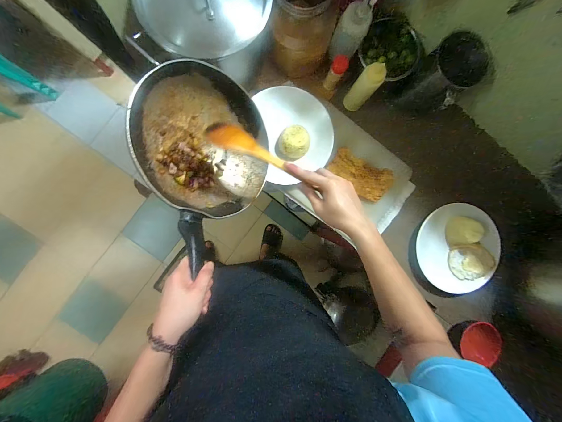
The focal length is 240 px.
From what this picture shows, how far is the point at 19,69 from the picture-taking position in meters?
1.314

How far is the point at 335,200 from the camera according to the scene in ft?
1.285

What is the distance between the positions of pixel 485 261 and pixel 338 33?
0.714 meters

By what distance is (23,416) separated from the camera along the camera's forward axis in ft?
4.096

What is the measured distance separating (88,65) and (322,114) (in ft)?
5.224

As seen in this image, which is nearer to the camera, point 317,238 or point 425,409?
point 425,409

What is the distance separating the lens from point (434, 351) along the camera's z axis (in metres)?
0.367

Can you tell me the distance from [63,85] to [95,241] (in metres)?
1.197

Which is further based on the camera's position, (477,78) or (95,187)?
(95,187)

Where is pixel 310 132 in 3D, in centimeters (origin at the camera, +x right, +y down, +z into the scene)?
(8.1, -21.0, 64.6)

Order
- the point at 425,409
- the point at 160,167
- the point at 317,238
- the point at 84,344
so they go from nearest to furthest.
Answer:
the point at 425,409
the point at 160,167
the point at 317,238
the point at 84,344

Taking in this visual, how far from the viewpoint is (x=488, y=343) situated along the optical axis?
24.47 inches

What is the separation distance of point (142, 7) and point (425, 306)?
714 millimetres

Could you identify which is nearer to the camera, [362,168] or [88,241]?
[362,168]

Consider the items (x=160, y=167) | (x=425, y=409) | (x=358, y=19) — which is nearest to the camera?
(x=425, y=409)

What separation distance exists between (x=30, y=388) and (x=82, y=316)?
15.44 inches

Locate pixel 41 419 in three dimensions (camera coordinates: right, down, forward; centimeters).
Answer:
(-128.1, 111.2, 128.1)

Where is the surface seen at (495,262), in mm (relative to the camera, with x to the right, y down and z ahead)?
(604, 145, 675)

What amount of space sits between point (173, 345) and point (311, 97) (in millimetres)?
595

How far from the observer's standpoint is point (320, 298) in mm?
1374

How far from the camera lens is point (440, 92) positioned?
0.582m

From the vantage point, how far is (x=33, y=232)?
1.706 meters

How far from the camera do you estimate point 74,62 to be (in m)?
1.369
